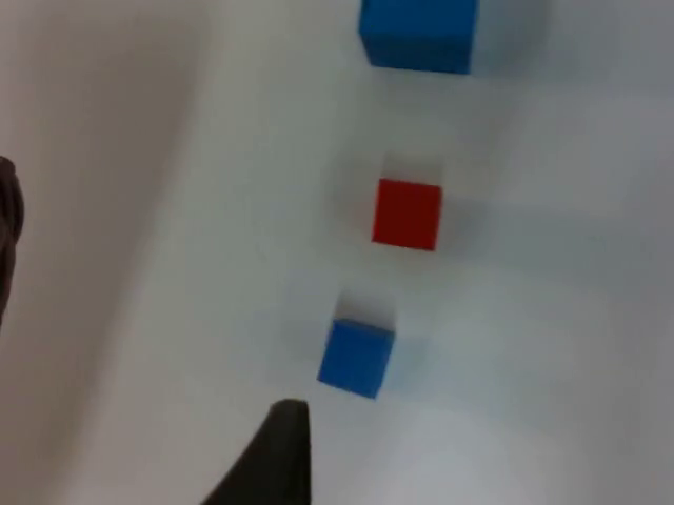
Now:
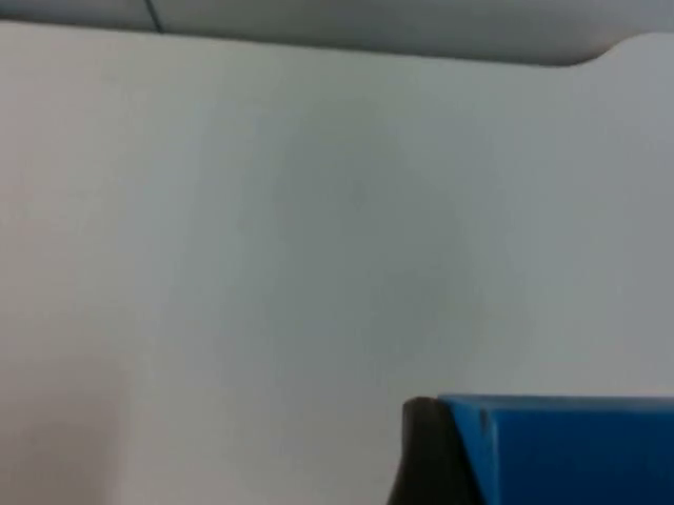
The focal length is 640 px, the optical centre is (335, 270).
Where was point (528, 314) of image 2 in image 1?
out of view
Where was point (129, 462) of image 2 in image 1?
[207, 69]
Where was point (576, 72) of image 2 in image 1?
out of view
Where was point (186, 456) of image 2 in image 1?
[257, 69]
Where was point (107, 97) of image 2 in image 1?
out of view
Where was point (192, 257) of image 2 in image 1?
out of view
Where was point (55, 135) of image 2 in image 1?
out of view
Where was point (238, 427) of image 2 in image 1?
[306, 48]
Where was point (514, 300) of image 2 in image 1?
out of view
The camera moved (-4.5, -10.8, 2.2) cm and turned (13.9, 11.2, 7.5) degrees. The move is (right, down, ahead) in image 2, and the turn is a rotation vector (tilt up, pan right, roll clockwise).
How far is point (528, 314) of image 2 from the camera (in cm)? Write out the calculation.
Match in image 1: out of view, so can't triangulate
Depth by eye ~ 33.6 cm
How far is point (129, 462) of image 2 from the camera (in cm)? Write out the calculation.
Match in image 1: (207, 69)
Lens distortion: small
With the camera's turn undone = (207, 69) rotated by (-13.9, -11.2, -7.5) degrees = (62, 250)
Disparity in y = 250 - 462 = -212 px
Pixels from centre = 250 - 270 = -20 px
Depth = (focal length * move down - pixels from centre * move ahead) / disparity = (640 * (-10.8) - (-20) * 2.2) / (-212) = (-6912 - (-44)) / (-212) = -6868 / (-212) = 32.4 cm
